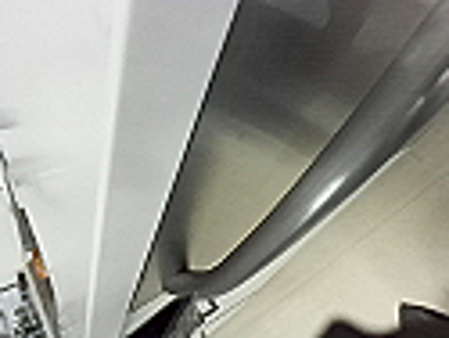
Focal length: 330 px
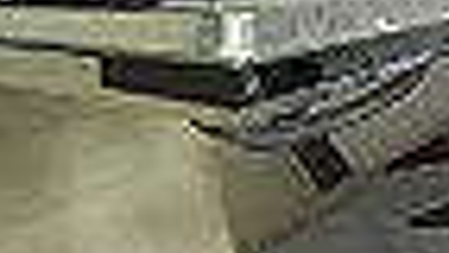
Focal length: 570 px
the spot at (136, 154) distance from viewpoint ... 130.6 cm.
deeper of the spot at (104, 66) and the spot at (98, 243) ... The spot at (98, 243).
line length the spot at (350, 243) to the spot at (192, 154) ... 47.6 cm.
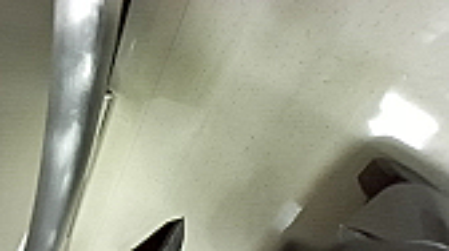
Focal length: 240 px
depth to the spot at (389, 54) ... 51.8 cm.
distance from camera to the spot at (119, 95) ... 76.1 cm.
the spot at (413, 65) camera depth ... 50.7 cm.
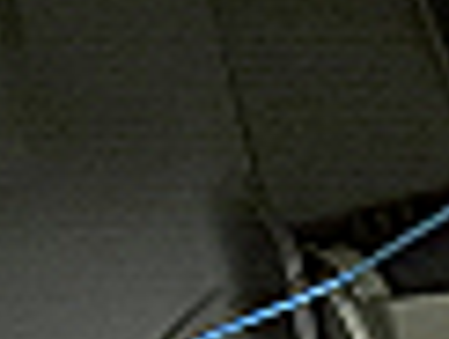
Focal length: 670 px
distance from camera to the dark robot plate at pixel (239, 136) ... 42.7 cm.
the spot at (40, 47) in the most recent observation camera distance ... 41.3 cm.
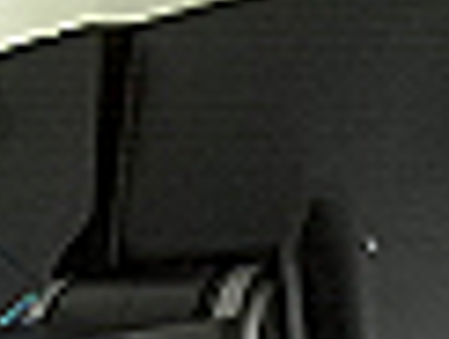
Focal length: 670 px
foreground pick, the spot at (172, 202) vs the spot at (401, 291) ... The spot at (401, 291).
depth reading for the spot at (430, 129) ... 45.3 cm.
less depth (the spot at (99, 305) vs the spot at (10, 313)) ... The spot at (99, 305).
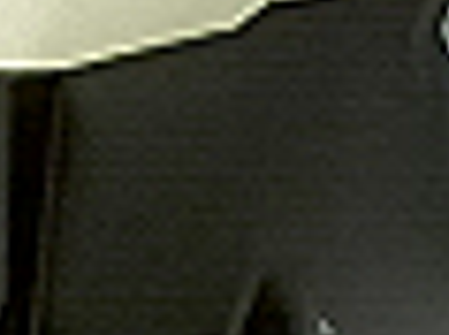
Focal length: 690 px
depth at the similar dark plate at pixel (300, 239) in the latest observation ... 43.5 cm.
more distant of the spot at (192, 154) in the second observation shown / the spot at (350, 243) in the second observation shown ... The spot at (192, 154) in the second observation shown.
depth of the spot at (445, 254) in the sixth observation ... 39.7 cm.
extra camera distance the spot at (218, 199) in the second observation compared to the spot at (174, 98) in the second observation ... 89.6 cm.
